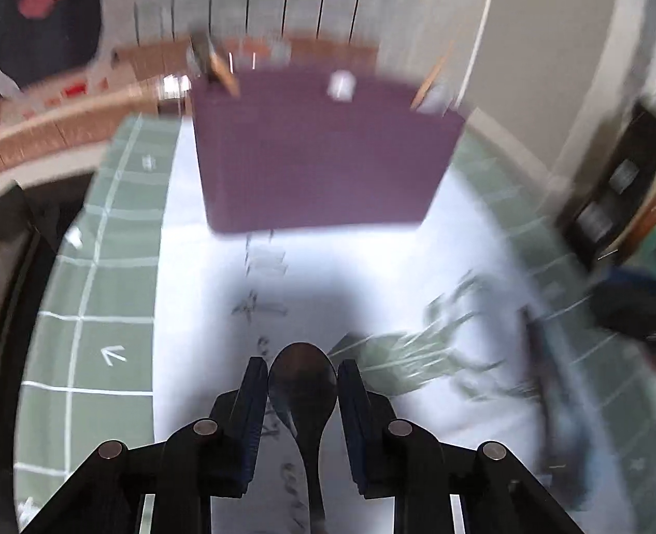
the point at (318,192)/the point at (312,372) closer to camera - the point at (312,372)
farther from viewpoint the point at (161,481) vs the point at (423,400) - the point at (423,400)
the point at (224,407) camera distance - 9 cm
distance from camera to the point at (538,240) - 28 cm
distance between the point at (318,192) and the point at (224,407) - 16 cm
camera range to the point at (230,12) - 25 cm
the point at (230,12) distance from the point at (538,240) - 40 cm
